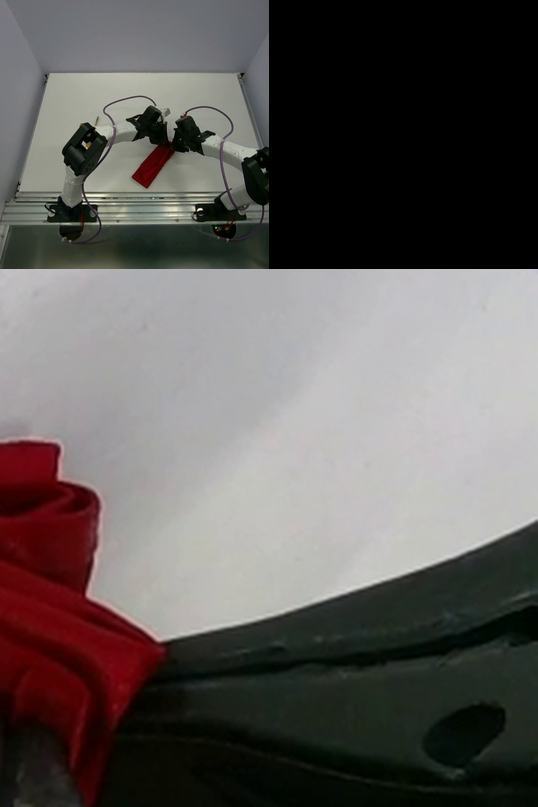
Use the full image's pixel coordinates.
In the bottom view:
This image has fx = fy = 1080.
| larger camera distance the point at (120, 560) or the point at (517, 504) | the point at (517, 504) |
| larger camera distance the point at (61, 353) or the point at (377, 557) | the point at (377, 557) |
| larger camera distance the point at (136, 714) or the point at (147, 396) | the point at (147, 396) |
